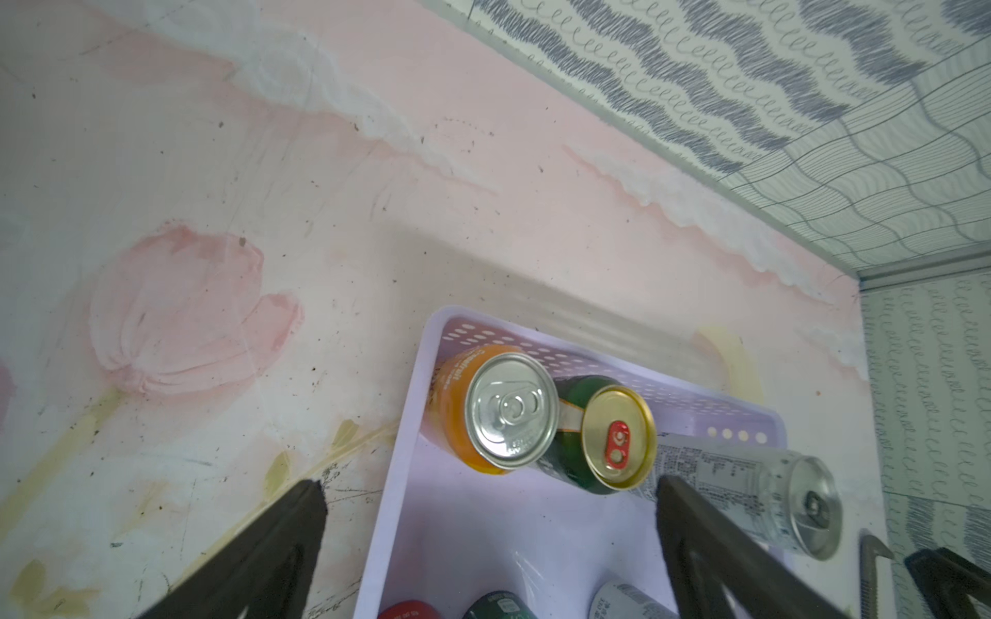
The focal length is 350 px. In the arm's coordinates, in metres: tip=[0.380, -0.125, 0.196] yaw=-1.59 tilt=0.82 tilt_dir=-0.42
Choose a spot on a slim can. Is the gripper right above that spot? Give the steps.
Slim can: pixel (600, 452)
Where the gripper would land: (415, 452)
Error right in the picture ≈ 0.100 m
Error up in the picture ≈ -0.001 m
Picture right, in the arm's axes = (cos(yaw), sin(yaw)) = (cos(-1.59), sin(-1.59)) = (-0.019, -1.000)
Picture up, in the arm's axes = (-sin(yaw), cos(yaw)) = (1.000, -0.019)
Move = error right × picture right + error up × picture up = 0.100 × (-0.019, -1.000) + (-0.001) × (1.000, -0.019) = (-0.003, -0.100) m
New position = tip + move = (0.380, -0.125) + (-0.003, -0.100) = (0.377, -0.225) m
Length of the move = √((-0.003)² + (-0.100)²) = 0.100 m
Lined up (within 0.02 m)? 0.100 ≥ 0.02, so no
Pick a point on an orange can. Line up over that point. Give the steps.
Orange can: pixel (493, 411)
Where the gripper would land: (415, 452)
Error right in the picture ≈ 0.033 m
Error up in the picture ≈ 0.021 m
Picture right, in the arm's axes = (cos(yaw), sin(yaw)) = (cos(-1.59), sin(-1.59)) = (-0.019, -1.000)
Picture up, in the arm's axes = (-sin(yaw), cos(yaw)) = (1.000, -0.019)
Move = error right × picture right + error up × picture up = 0.033 × (-0.019, -1.000) + 0.021 × (1.000, -0.019) = (0.020, -0.033) m
New position = tip + move = (0.380, -0.125) + (0.020, -0.033) = (0.400, -0.158) m
Length of the move = √(0.020² + (-0.033)²) = 0.039 m
Lined up already (within 0.02 m)? 0.039 ≥ 0.02, so no
